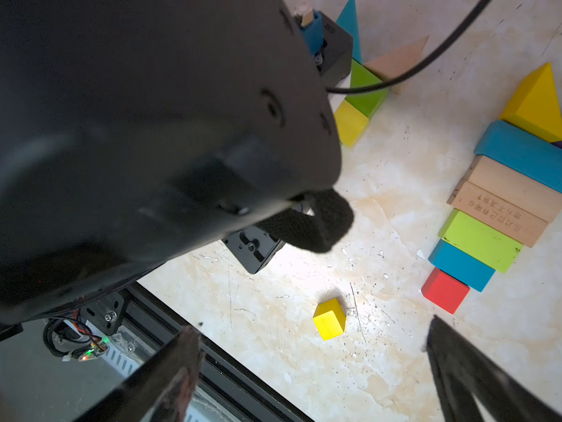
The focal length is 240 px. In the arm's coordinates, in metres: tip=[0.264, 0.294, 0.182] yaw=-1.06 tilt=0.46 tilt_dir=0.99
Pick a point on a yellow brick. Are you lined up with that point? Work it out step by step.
Yellow brick: at (351, 120)
Going straight down, the gripper lands at: (350, 243)
Gap right in the picture ≈ 0.003 m
Gap up in the picture ≈ 0.114 m
Picture right, in the arm's axes = (cos(yaw), sin(yaw)) = (cos(-1.06), sin(-1.06)) = (0.489, -0.872)
Picture up, in the arm's axes = (-sin(yaw), cos(yaw)) = (0.872, 0.489)
Move = gap right * picture right + gap up * picture up = 0.003 * (0.489, -0.872) + 0.114 * (0.872, 0.489) = (0.101, 0.053) m
Goal = tip + move = (0.264, 0.294) + (0.101, 0.053) = (0.365, 0.347) m
Distance to move = sqrt(0.101^2 + 0.053^2) = 0.114 m
Lined up (within 0.02 m)? 0.114 >= 0.02, so no
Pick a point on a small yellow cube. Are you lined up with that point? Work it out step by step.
Small yellow cube: at (330, 317)
Going straight down, the gripper lands at: (350, 243)
Gap right in the picture ≈ -0.017 m
Gap up in the picture ≈ -0.069 m
Picture right, in the arm's axes = (cos(yaw), sin(yaw)) = (cos(-1.06), sin(-1.06)) = (0.489, -0.872)
Picture up, in the arm's axes = (-sin(yaw), cos(yaw)) = (0.872, 0.489)
Move = gap right * picture right + gap up * picture up = -0.017 * (0.489, -0.872) + (-0.069) * (0.872, 0.489) = (-0.068, -0.019) m
Goal = tip + move = (0.264, 0.294) + (-0.068, -0.019) = (0.196, 0.275) m
Distance to move = sqrt((-0.068)^2 + (-0.019)^2) = 0.071 m
Lined up (within 0.02 m)? 0.071 >= 0.02, so no
